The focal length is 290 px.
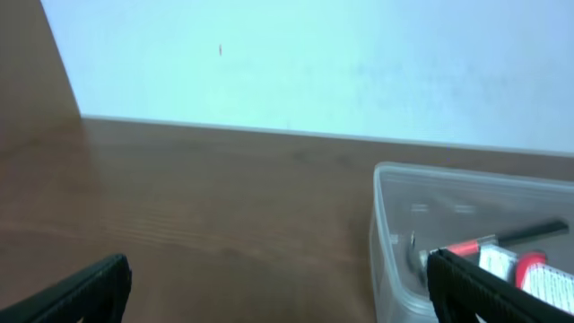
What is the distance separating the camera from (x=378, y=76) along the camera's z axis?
0.553m

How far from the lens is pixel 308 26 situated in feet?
1.702

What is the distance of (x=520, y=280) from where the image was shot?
28.8cm

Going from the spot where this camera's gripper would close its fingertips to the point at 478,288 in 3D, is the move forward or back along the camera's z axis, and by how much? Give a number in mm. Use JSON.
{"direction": "back", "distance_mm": 29}

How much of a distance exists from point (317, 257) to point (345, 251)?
3.8 cm

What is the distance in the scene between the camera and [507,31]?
50.1cm

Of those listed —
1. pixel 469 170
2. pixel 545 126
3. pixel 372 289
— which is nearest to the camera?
pixel 372 289

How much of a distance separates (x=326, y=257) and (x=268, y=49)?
39.0 centimetres

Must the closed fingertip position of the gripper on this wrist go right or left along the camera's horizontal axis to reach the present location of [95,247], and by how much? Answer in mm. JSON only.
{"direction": "left", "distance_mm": 230}

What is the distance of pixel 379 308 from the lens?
28.0cm

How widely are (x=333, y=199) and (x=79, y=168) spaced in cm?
42.7

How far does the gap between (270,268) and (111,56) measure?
0.554m

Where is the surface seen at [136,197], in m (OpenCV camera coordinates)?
(-0.225, 0.052, 0.428)

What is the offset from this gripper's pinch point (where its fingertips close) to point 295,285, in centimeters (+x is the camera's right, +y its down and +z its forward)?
(0.8, 9.9, 21.7)

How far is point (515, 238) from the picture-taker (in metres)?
0.325

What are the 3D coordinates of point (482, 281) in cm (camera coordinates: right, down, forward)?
(4.5, 2.7, 6.7)

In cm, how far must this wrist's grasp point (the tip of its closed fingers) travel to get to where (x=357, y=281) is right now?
25.7

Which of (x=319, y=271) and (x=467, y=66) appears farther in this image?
(x=467, y=66)

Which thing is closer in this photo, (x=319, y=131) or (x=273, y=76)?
(x=273, y=76)

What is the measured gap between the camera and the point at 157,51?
1.904 ft

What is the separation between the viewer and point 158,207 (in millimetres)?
412

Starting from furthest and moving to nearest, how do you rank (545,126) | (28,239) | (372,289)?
(545,126)
(28,239)
(372,289)

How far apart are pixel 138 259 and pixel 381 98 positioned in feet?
1.612

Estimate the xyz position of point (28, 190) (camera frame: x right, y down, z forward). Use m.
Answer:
(-0.390, 0.042, 0.431)

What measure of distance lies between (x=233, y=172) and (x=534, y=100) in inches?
23.18

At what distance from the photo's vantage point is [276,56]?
1.811 ft
